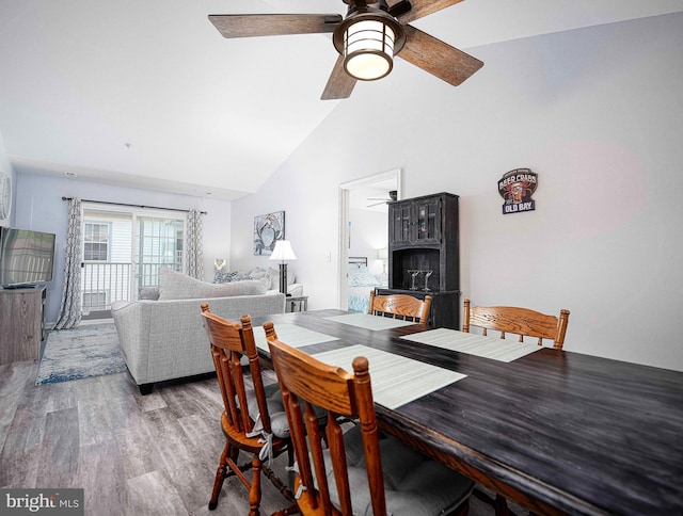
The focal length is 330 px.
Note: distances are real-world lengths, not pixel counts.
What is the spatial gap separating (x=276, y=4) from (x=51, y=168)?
4.29 metres

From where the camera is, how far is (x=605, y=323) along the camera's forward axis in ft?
7.38

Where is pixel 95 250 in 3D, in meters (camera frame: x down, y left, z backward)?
(-0.15, 4.48, -5.96)

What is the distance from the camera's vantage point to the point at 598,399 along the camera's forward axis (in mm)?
846

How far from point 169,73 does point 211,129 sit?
3.38 ft

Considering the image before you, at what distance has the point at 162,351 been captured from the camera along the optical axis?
2.62m

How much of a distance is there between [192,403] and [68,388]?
1151 millimetres

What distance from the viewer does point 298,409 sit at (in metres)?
0.84

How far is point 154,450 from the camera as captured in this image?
1.85m

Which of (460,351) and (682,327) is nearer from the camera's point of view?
(460,351)

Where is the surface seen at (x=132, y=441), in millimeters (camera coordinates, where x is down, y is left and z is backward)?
(1086, 1230, -1929)

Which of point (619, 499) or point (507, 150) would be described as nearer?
point (619, 499)

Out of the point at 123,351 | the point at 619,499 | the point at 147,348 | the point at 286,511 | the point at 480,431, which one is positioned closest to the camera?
the point at 619,499

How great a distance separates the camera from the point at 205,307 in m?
1.41

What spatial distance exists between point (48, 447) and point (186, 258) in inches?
199

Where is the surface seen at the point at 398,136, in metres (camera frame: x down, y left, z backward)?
(-1.35, -0.64, -3.65)

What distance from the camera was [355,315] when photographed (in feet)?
6.90

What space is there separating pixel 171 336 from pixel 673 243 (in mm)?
3539

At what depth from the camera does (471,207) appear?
2.99 metres

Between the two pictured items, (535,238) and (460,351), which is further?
(535,238)

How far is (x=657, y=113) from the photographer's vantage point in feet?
6.76

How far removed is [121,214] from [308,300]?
408cm

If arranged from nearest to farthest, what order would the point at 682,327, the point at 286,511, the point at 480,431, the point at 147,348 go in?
the point at 480,431
the point at 286,511
the point at 682,327
the point at 147,348
